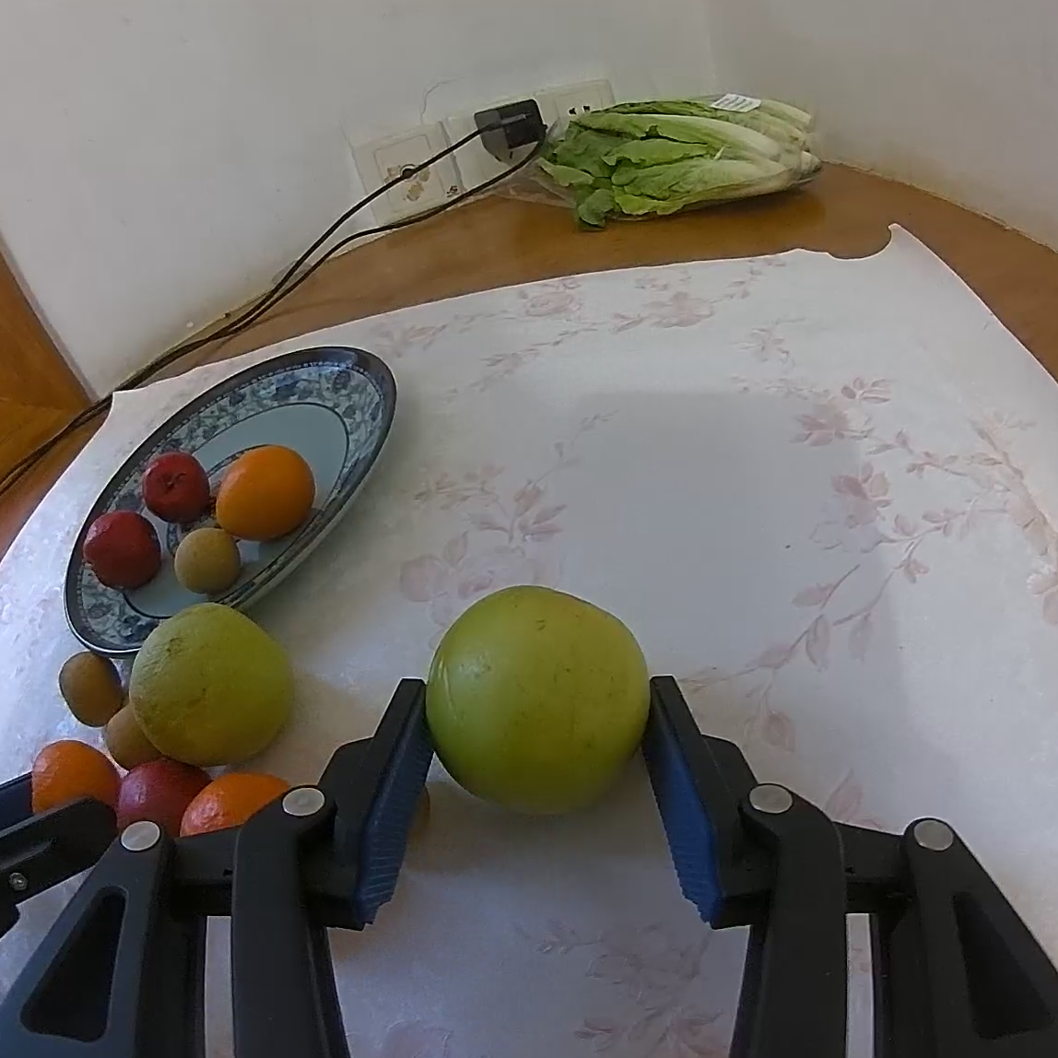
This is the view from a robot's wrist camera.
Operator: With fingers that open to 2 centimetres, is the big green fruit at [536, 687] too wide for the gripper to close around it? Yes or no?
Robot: Yes.
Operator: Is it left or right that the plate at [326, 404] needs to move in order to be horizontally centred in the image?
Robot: Right.
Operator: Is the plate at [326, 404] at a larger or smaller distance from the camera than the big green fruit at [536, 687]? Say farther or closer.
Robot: Farther.
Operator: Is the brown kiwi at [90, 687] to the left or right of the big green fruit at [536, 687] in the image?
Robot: Left.
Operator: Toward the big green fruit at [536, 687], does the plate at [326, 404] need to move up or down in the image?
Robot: Down.
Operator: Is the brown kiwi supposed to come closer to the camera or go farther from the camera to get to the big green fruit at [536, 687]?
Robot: Closer.
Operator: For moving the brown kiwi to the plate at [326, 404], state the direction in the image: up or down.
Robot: Up.
